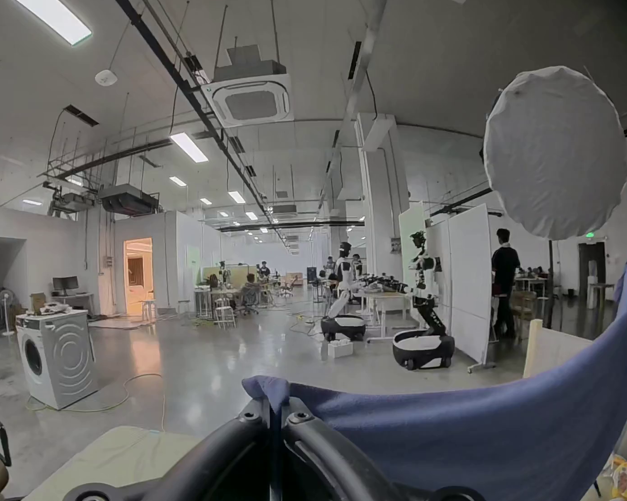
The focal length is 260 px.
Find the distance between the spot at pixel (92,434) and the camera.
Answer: About 100 cm.
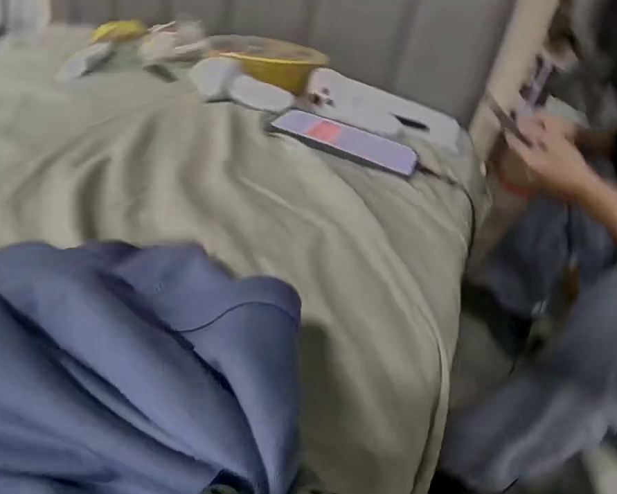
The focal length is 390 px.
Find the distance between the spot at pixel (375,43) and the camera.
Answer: About 59 cm.
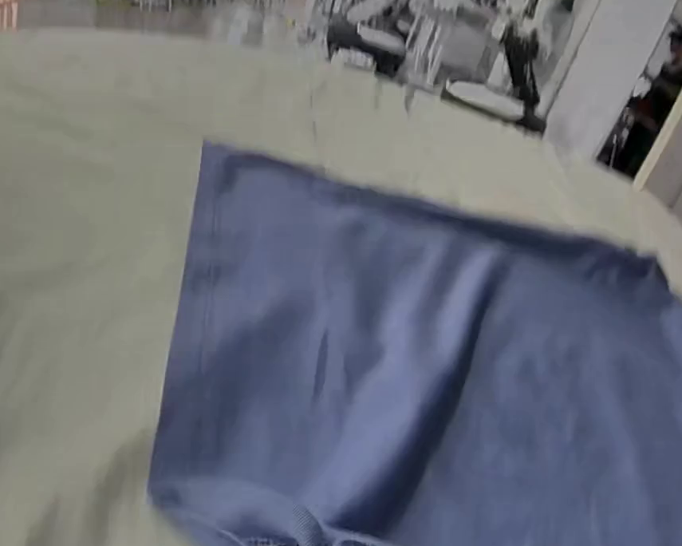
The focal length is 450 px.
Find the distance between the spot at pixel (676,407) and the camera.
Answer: About 34 cm.
